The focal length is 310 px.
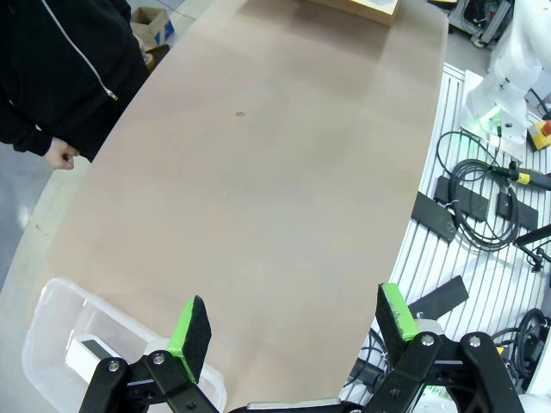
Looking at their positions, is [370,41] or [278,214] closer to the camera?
[278,214]

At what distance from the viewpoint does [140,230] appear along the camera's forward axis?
1.681 ft

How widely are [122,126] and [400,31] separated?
676 mm

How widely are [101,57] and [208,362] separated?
0.653m

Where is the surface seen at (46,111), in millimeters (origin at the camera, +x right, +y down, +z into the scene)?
(-509, -219, 539)

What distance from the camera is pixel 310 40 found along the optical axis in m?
0.621

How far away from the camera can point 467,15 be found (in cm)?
162.9

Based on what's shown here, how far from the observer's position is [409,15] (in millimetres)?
650

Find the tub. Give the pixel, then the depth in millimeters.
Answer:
(51, 314), 398 millimeters

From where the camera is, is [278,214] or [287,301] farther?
[278,214]

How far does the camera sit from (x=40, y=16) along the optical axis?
1.258 ft

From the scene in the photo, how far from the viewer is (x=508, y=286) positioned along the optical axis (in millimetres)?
595

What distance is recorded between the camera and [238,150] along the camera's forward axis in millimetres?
549

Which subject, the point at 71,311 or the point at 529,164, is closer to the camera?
the point at 71,311

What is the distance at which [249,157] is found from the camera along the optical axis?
54.4 centimetres

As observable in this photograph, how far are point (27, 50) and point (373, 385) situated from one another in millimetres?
958

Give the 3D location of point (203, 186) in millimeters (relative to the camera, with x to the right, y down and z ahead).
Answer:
(-124, -41, 531)

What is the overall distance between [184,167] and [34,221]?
1.620 metres
